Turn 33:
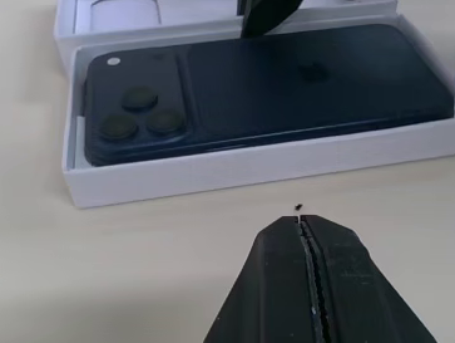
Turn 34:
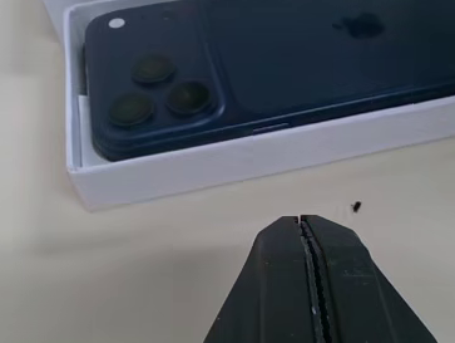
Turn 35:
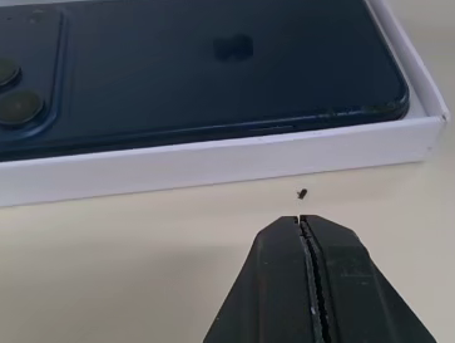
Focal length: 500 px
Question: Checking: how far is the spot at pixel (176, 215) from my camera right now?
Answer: 155 mm

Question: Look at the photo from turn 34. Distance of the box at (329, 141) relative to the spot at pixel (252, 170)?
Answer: 26 mm

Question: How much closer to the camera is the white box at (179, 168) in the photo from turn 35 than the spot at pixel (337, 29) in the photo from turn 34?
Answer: 31 mm

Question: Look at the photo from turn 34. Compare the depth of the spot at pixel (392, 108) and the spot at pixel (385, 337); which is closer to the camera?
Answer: the spot at pixel (385, 337)

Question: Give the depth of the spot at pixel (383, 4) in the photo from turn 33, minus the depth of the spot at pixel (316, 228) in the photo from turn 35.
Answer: 165 mm

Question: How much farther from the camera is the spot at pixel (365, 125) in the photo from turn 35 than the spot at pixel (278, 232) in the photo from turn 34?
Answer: 69 mm

